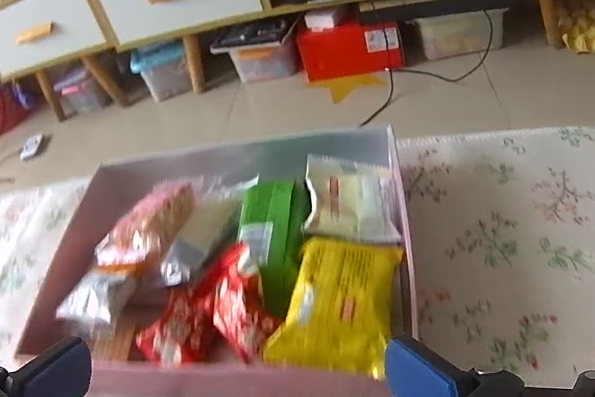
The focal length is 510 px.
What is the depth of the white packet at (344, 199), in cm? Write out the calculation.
Real size ≈ 5.8 cm
Edge pixels: (310, 196), (398, 206)
Size in pixels = √((398 - 310)² + (206 - 196)²) = 89 px
Depth = focal length × real size / size in pixels = 510 × 5.8 / 89 = 33.2 cm
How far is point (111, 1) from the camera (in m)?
1.044
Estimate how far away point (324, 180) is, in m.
0.339
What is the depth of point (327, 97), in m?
1.058
